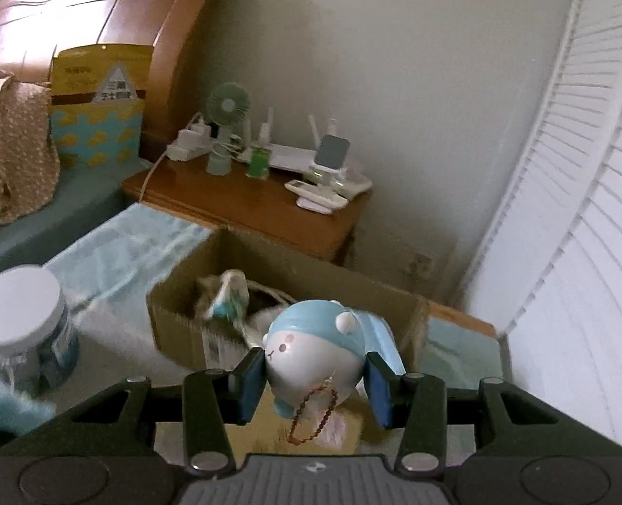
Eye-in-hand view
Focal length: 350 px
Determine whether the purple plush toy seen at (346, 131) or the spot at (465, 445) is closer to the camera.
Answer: purple plush toy not found
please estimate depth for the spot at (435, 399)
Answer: about 78mm
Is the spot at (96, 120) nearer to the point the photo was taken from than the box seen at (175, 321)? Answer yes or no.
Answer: no
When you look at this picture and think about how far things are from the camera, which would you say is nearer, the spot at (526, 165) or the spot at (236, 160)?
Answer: the spot at (526, 165)
